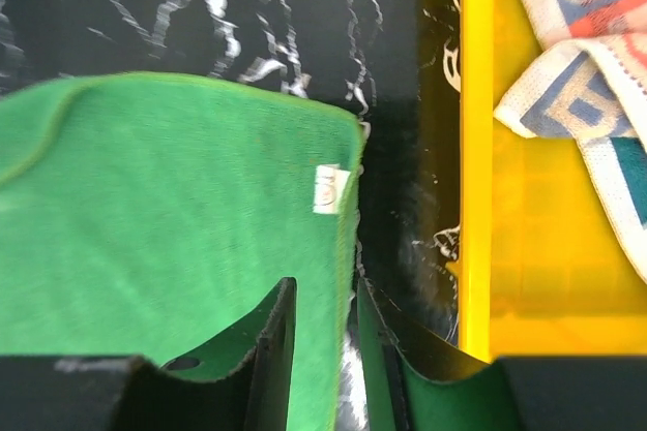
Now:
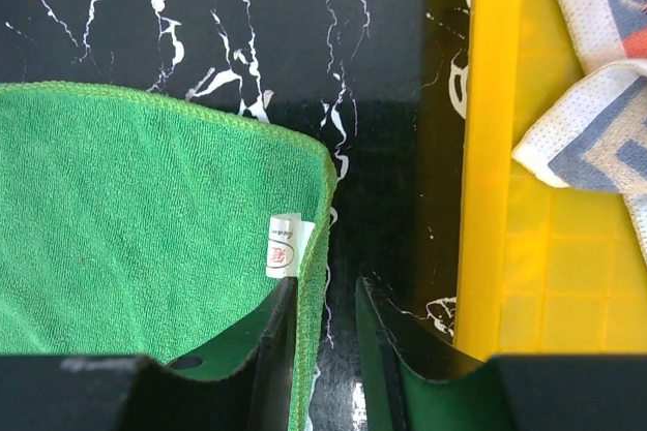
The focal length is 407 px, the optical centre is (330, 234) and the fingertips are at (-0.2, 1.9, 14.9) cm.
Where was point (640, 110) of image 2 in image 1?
[583, 76]
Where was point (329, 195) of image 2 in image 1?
[358, 151]
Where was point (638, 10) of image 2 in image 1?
[577, 4]
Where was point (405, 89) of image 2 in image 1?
[410, 69]
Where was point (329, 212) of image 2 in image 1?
[358, 165]
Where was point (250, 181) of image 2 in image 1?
[293, 144]
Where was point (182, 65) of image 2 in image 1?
[240, 58]
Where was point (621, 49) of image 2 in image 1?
[568, 32]
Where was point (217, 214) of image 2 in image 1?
[269, 172]
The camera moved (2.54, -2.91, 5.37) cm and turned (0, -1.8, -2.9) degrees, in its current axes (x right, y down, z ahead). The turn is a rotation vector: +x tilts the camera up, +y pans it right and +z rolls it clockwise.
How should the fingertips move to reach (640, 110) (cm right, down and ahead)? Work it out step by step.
Match in image 1: (583, 76)
Lens distortion: small
Without the rotation = (583, 76) rotated by (0, 1.8, 2.9) degrees = (609, 86)
Shift in x = 609 - 640 = -31 px
Pixels from centre = 609 - 330 = 279 px
Depth = (focal length * move right - pixels from centre * move ahead) / shift = (407 * 2.54 - 279 * 5.37) / (-31) = (1033.78 - 1498.23) / (-31) = -464.45 / (-31) = 15.0 cm
Right of the camera ~ 11.6 cm
Down from the camera ~ -4.6 cm
From the fingertips = (right, down, depth) - fingertips = (11.6, -4.6, 15.0) - (-0.2, 1.9, 14.9) = (11.8, -6.5, 0.1) cm
Between the fingers? no
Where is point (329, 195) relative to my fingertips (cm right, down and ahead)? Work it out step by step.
Match in image 1: (358, 151)
Lens distortion: small
Without the rotation = (358, 151) rotated by (0, 1.8, 2.9) degrees = (375, 153)
Shift in x = 375 - 329 = 46 px
Pixels from centre = 375 - 330 = 45 px
Depth = (focal length * move right - pixels from centre * move ahead) / shift = (407 * 2.54 - 45 * 5.37) / 46 = (1033.78 - 241.65) / 46 = 792.13 / 46 = 17.2 cm
Right of the camera = (x - centre x) * depth / focal length = (329 - 330) * 17.2 / 407 = 0.0 cm
Down from the camera = (y - centre y) * depth / focal length = (195 - 234) * 17.2 / 407 = -1.6 cm
From the fingertips = (right, down, depth) - fingertips = (0.0, -1.6, 17.2) - (-0.2, 1.9, 14.9) = (0.2, -3.5, 2.3) cm
Between the fingers? no
